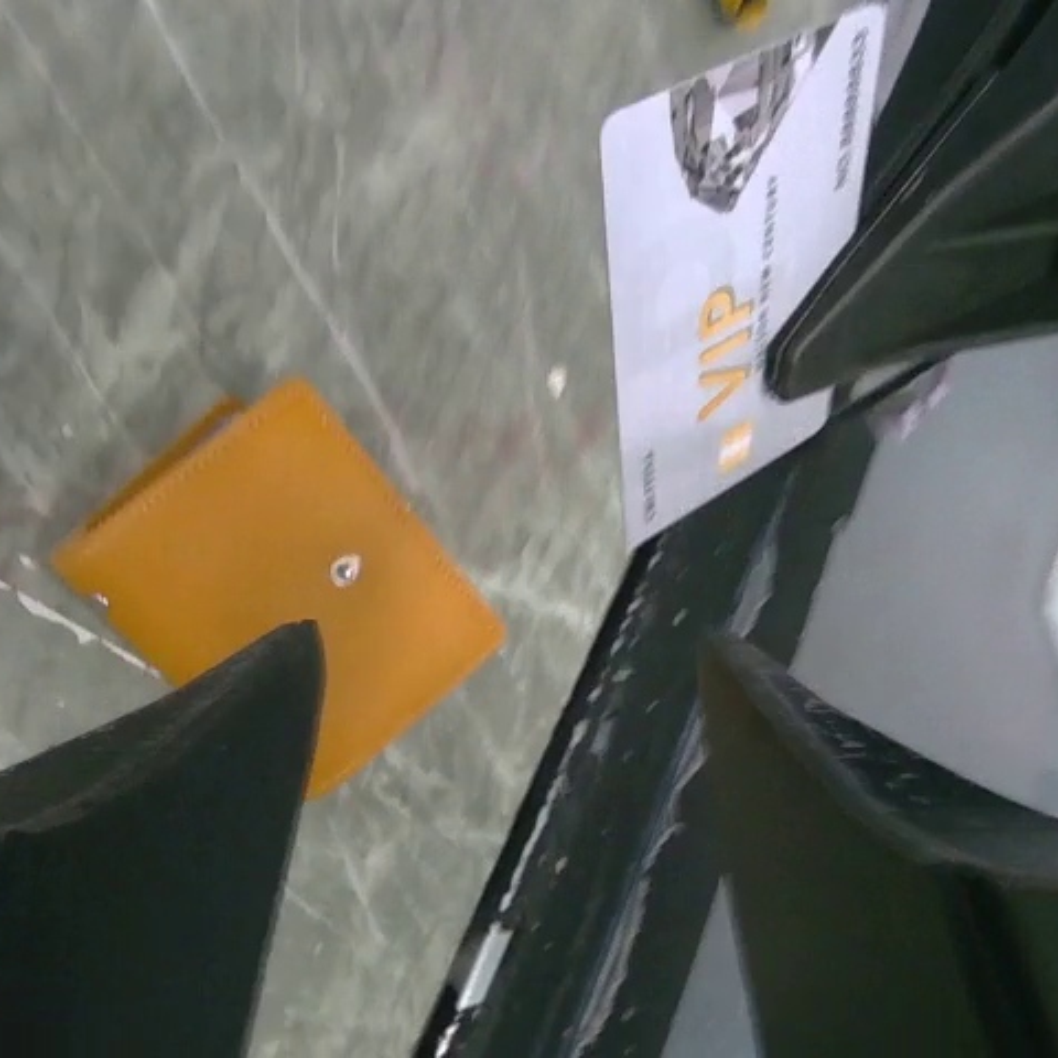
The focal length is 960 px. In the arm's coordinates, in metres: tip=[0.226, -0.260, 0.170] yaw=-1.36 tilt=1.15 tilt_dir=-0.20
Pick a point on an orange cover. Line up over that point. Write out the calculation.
Orange cover: pixel (214, 556)
Going straight down, the gripper lands at: (173, 638)
Error right in the picture ~ 0.006 m
Error up in the picture ~ 0.022 m
Picture right, in the arm's axes = (cos(yaw), sin(yaw)) = (cos(-1.36), sin(-1.36)) = (0.209, -0.978)
Picture up, in the arm's axes = (-sin(yaw), cos(yaw)) = (0.978, 0.209)
Move = error right * picture right + error up * picture up = 0.006 * (0.209, -0.978) + 0.022 * (0.978, 0.209) = (0.023, -0.001) m
Target = tip + move = (0.226, -0.260) + (0.023, -0.001) = (0.249, -0.261) m
Length of the move = sqrt(0.023**2 + (-0.001)**2) = 0.023 m
Lined up before moving (within 0.02 m)? 0.023 >= 0.02, so no
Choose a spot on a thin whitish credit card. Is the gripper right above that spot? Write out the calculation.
Thin whitish credit card: pixel (732, 155)
Going straight down, the gripper lands at: (173, 638)
Error right in the picture ~ 0.013 m
Error up in the picture ~ 0.073 m
Picture right, in the arm's axes = (cos(yaw), sin(yaw)) = (cos(-1.36), sin(-1.36)) = (0.209, -0.978)
Picture up, in the arm's axes = (-sin(yaw), cos(yaw)) = (0.978, 0.209)
Move = error right * picture right + error up * picture up = 0.013 * (0.209, -0.978) + 0.073 * (0.978, 0.209) = (0.074, 0.003) m
Target = tip + move = (0.226, -0.260) + (0.074, 0.003) = (0.300, -0.257) m
Length of the move = sqrt(0.074**2 + 0.003**2) = 0.074 m
Lined up (within 0.02 m)? 0.074 >= 0.02, so no
